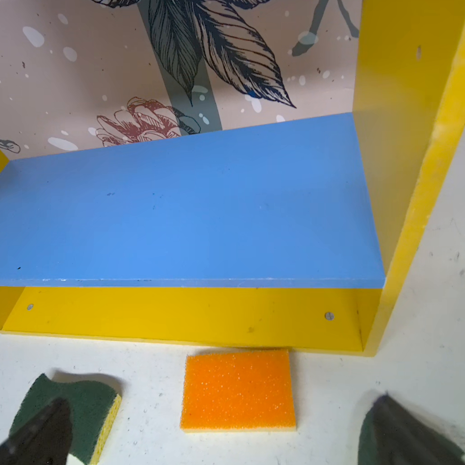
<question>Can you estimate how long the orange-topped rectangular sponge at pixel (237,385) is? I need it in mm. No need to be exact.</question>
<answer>close to 112 mm</answer>
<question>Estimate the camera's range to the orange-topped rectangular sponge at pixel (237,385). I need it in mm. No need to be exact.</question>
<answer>Close to 314 mm.</answer>
